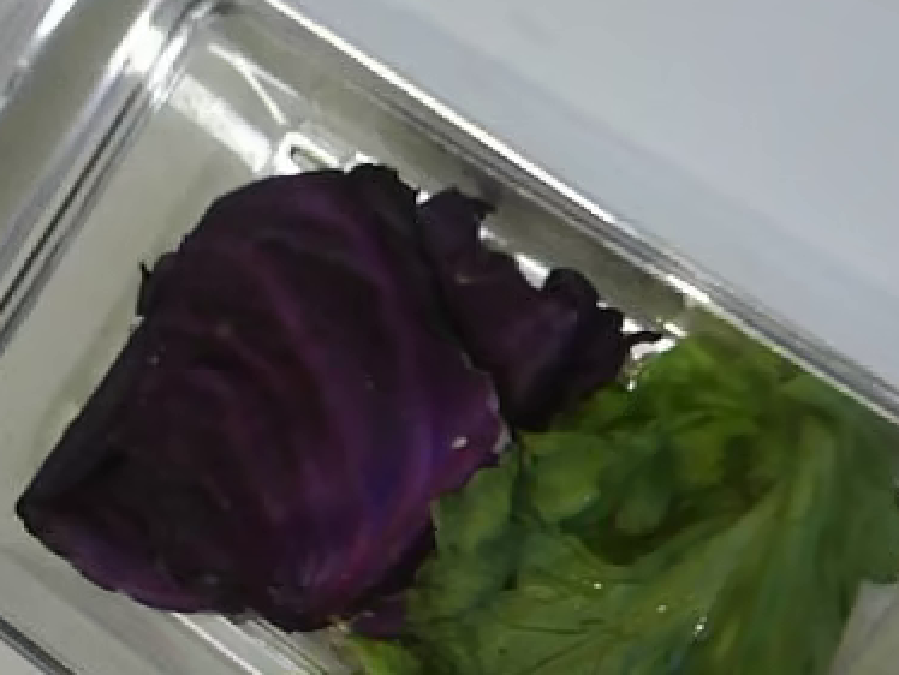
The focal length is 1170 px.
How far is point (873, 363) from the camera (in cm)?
26.0
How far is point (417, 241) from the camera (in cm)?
25.0
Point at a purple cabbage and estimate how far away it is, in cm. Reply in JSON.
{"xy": [330, 359], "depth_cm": 23.6}
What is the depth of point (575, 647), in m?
0.235
